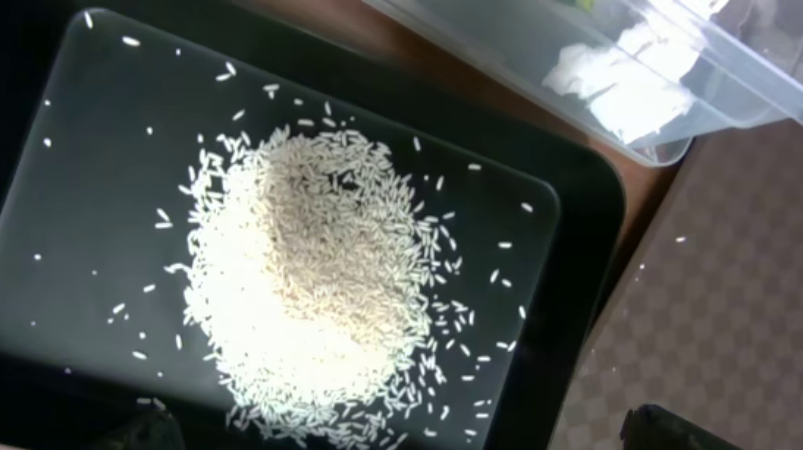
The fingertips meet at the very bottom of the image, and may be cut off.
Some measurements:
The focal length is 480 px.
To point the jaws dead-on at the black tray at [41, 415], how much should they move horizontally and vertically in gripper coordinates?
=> Left 15.1cm, down 7.3cm.
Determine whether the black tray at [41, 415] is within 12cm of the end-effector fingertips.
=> No.
